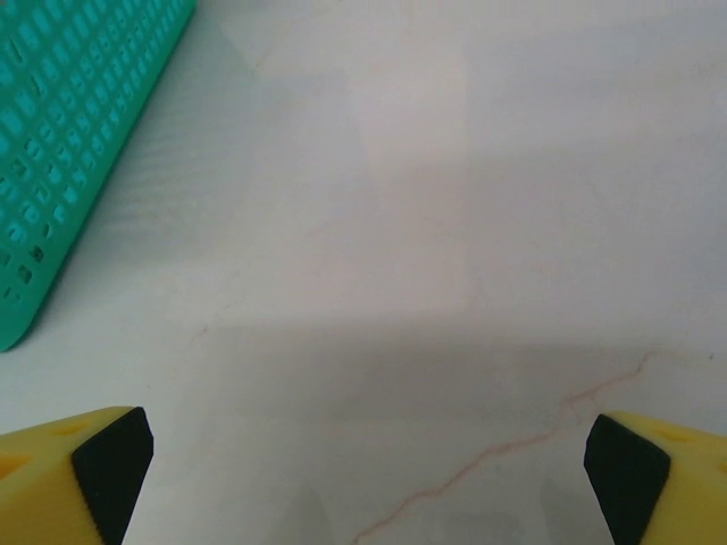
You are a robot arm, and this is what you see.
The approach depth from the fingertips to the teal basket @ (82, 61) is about 15.1cm.
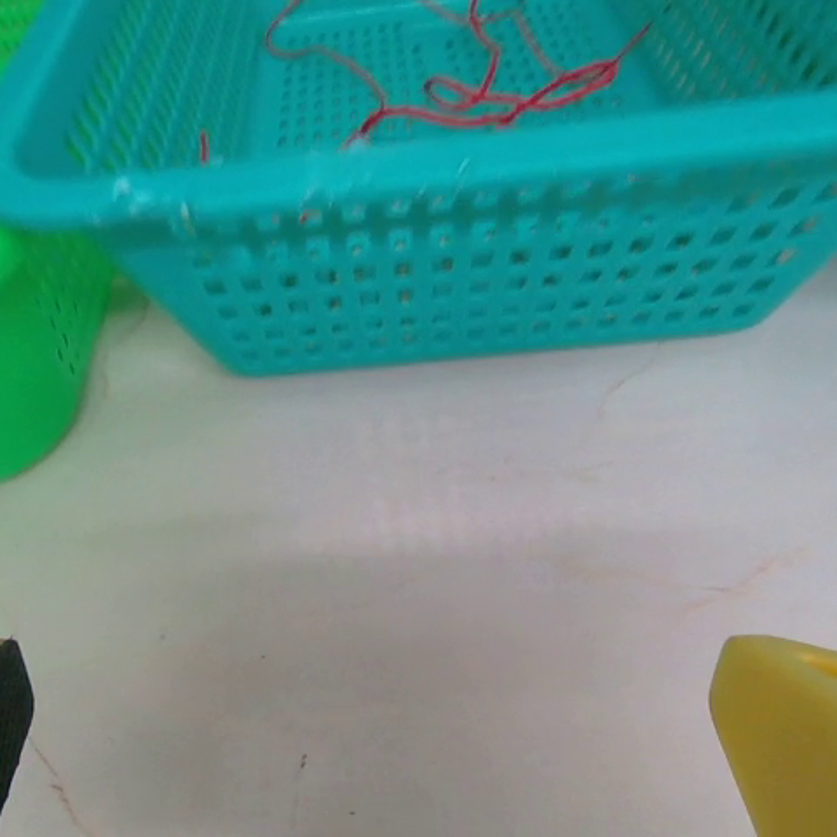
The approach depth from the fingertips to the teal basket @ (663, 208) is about 10.1cm.
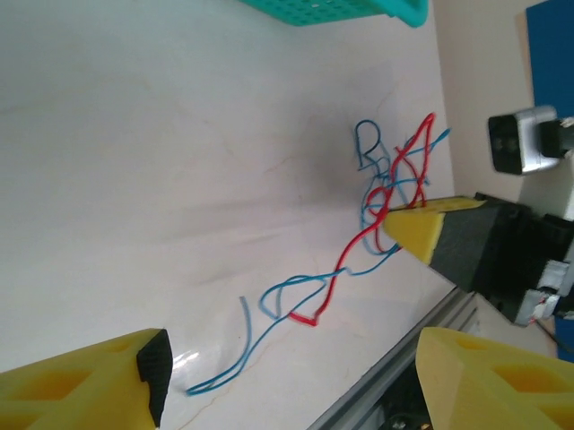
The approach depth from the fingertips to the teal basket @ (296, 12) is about 24.7cm.
